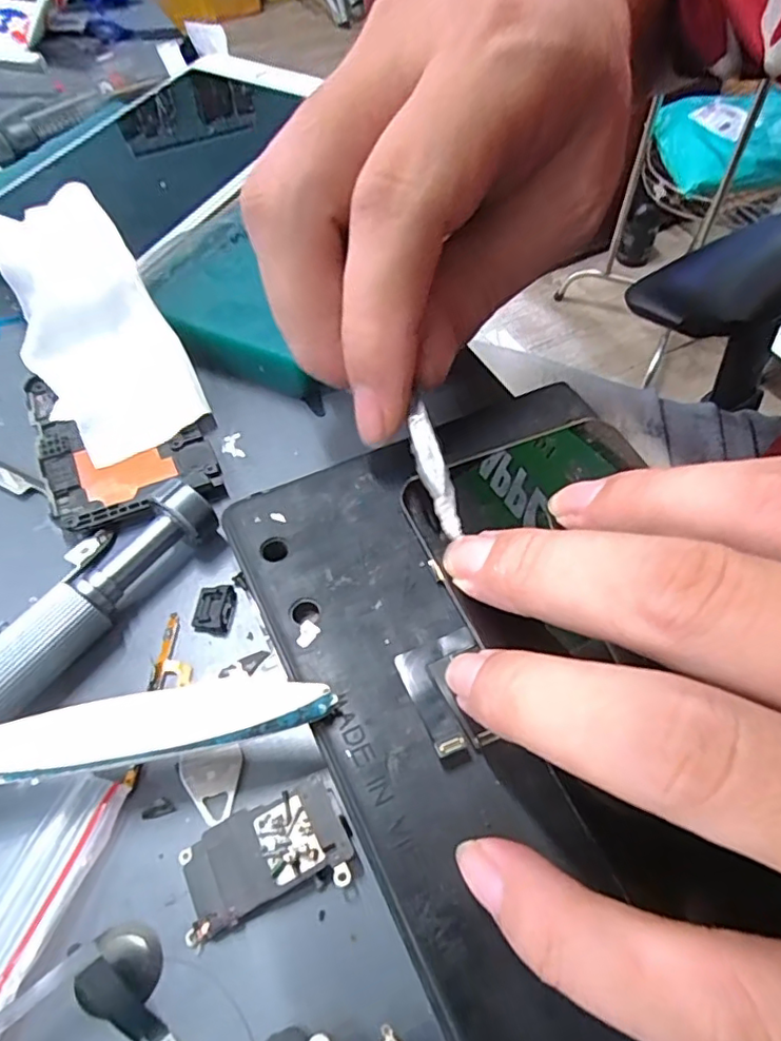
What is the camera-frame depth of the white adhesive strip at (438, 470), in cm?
14.8
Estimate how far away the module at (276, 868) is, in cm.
12.7
